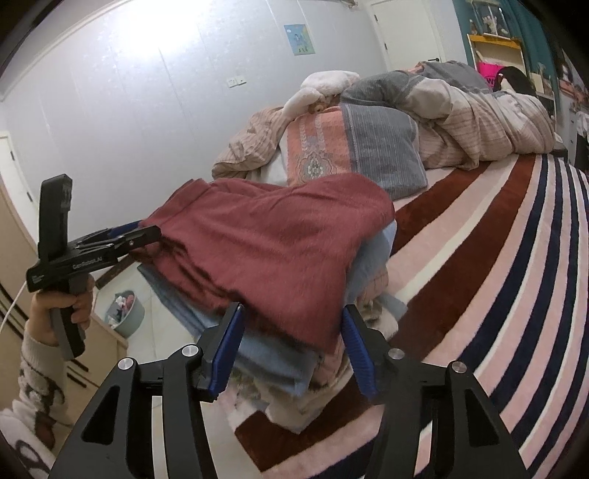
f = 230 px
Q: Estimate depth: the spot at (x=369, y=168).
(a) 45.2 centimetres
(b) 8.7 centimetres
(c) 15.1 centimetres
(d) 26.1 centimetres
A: (a)
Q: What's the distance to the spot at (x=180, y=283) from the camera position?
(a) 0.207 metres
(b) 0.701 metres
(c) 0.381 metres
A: (a)
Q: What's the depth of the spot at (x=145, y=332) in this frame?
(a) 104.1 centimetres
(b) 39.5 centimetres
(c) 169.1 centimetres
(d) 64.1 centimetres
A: (a)
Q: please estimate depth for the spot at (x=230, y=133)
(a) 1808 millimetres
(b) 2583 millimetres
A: (a)
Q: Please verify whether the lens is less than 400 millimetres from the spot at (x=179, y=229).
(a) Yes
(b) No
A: (a)
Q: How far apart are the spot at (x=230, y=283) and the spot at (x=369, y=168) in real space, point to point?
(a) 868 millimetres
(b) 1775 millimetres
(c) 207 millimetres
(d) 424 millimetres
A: (d)
